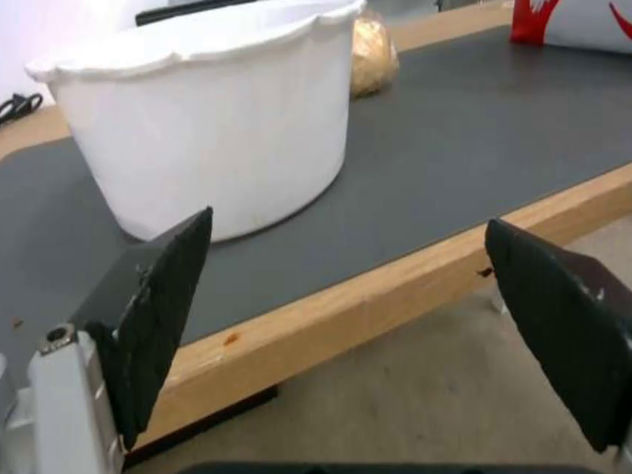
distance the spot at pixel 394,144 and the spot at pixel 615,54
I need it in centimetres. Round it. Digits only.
32
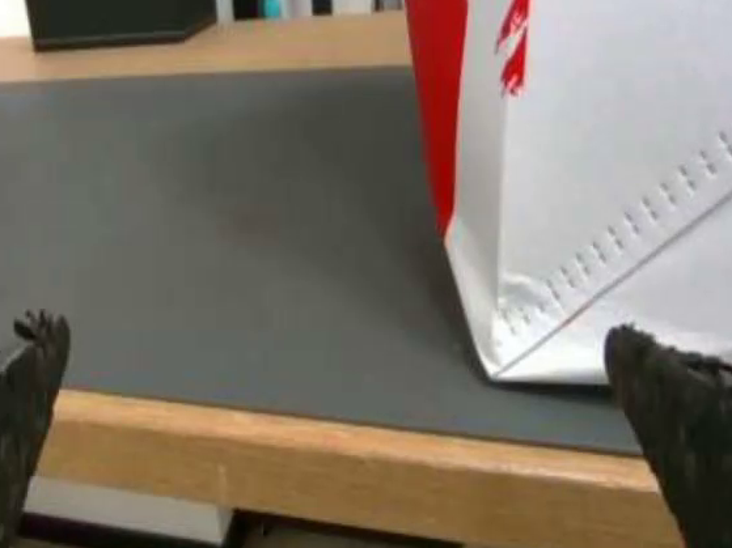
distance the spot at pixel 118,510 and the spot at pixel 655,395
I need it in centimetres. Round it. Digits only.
123
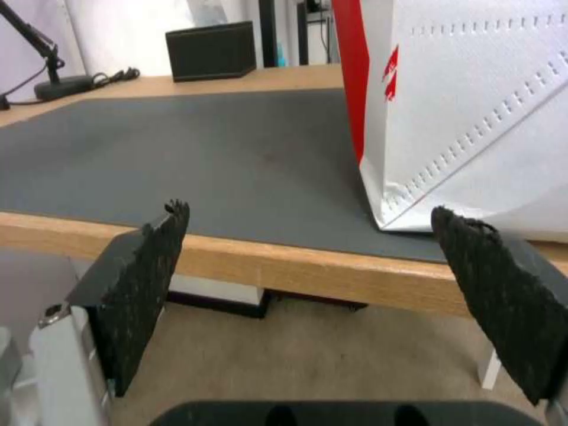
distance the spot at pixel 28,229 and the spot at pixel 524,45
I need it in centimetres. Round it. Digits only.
41
